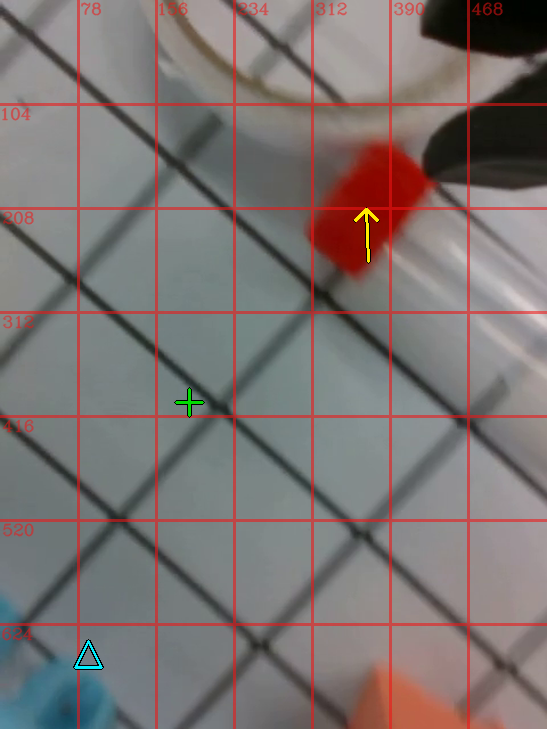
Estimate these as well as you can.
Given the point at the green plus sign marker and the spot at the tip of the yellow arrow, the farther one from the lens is the point at the green plus sign marker.
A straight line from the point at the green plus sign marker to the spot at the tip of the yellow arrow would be 6.6 centimeters long.
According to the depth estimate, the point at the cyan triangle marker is 18.0 centimeters from the camera.
